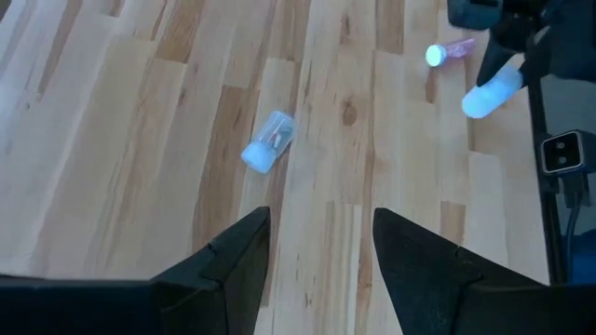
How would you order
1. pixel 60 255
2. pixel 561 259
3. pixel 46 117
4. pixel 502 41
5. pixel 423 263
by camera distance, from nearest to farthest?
pixel 423 263 < pixel 502 41 < pixel 60 255 < pixel 46 117 < pixel 561 259

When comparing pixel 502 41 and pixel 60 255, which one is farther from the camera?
pixel 60 255

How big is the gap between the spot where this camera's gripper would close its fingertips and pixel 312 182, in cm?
22.5

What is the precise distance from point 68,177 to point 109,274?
10.6 cm

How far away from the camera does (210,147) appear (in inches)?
12.91

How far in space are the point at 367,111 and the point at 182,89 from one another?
0.218m

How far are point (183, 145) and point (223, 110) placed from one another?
2.34 inches

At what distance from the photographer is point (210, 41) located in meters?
0.364

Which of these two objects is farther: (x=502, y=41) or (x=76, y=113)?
(x=76, y=113)

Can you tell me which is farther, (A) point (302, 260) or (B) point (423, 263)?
(A) point (302, 260)

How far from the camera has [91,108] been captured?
32.0 centimetres

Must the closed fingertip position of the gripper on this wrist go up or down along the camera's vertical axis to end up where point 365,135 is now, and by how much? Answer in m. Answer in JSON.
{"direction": "up", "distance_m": 0.060}

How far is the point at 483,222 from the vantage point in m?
0.352

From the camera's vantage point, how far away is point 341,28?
0.398 m

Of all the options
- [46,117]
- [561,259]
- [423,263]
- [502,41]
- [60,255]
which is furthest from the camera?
[561,259]

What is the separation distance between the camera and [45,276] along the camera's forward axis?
27.3 centimetres

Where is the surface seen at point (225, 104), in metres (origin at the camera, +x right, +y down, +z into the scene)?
(-0.085, -0.075, 0.344)

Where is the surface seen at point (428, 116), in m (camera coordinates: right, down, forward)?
(0.163, -0.067, 0.380)

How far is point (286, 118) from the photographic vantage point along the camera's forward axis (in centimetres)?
31.7

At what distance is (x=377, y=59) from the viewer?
39.2cm

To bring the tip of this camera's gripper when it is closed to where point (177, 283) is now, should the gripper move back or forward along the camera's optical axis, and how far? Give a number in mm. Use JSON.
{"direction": "back", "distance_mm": 53}

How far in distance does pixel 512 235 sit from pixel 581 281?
0.095m

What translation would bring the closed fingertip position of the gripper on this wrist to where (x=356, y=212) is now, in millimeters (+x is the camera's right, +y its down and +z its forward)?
(52, 28, 223)

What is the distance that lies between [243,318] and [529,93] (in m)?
0.497

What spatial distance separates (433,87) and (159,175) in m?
0.349

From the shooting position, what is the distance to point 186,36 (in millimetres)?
361

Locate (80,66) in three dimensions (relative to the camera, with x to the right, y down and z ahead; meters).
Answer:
(-0.243, -0.115, 0.331)
